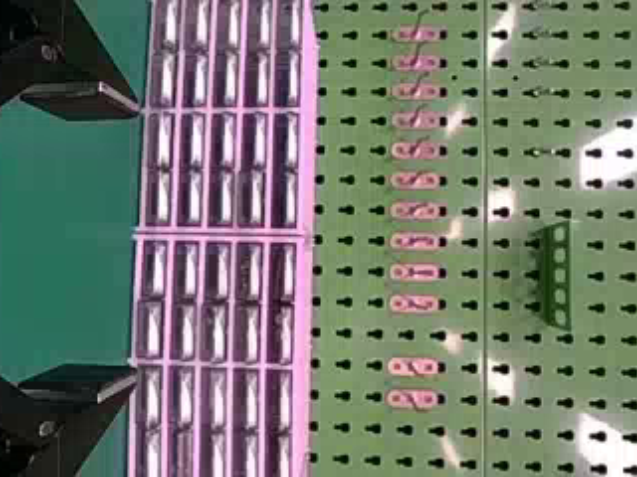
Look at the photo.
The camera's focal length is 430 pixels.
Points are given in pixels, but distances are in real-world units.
The vector from the spot at pixel 303,106 to the spot at pixel 128,183 has a length of 248 mm.
The vector from the spot at pixel 269,328 to the spot at pixel 486,132 has a length of 465 mm.
The vector from the spot at pixel 325,60 to the spot at pixel 482,146 has a length of 298 mm.
The camera's distance to the spot at pixel 482,146 comes out to 689 mm.
The camera is separated from the spot at pixel 325,60 by 727 mm.
